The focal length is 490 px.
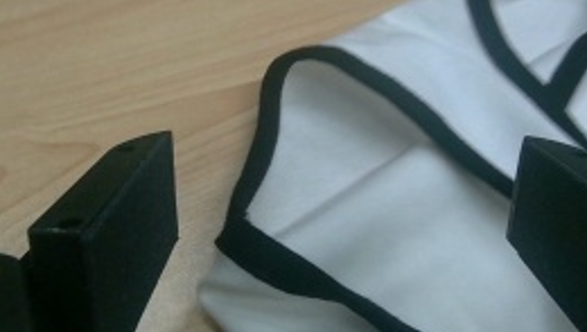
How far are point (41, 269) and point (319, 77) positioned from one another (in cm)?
11.5

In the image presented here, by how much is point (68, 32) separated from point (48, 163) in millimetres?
56

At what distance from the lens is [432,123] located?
146 millimetres

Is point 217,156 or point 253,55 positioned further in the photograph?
point 253,55

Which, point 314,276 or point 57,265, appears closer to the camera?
point 57,265

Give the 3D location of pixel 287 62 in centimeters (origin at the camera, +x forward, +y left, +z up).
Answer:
(16.5, 0.2, 3.6)

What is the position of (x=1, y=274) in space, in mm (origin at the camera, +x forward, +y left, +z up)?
(63, 37, -14)

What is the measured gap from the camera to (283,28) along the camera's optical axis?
0.611ft

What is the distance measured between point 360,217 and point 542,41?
0.116m

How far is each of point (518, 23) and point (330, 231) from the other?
128 millimetres

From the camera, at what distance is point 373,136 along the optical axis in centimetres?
15.5

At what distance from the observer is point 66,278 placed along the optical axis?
66 millimetres

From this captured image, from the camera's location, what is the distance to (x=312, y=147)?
0.149 meters

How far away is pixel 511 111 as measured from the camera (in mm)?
168

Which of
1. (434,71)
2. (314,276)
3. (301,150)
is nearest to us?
(314,276)

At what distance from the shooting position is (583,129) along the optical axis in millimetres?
168

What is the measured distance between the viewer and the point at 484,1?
183 millimetres

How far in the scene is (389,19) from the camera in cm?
18.8

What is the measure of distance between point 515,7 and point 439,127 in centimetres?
9.4

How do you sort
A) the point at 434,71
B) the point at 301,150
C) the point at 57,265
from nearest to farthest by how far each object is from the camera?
the point at 57,265, the point at 301,150, the point at 434,71

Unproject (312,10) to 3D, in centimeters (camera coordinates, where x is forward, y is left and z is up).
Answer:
(19.3, -0.8, 6.3)

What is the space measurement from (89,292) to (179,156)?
0.086 m

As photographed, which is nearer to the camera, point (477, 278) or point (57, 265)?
point (57, 265)
